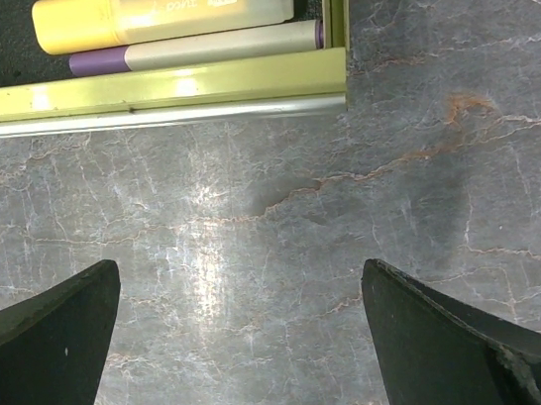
The lateral move that lines the hand up with the yellow highlighter at pixel (163,12) is 1.3 in to the left.
Depth-wise, along the approach, the yellow highlighter at pixel (163,12) lies in front of the fingers by 3.9 in.
Horizontally, the drawer at pixel (84,94) is offset from the gripper to the left.
The estimated depth of the drawer at pixel (84,94) from the camera is 6.0 in.
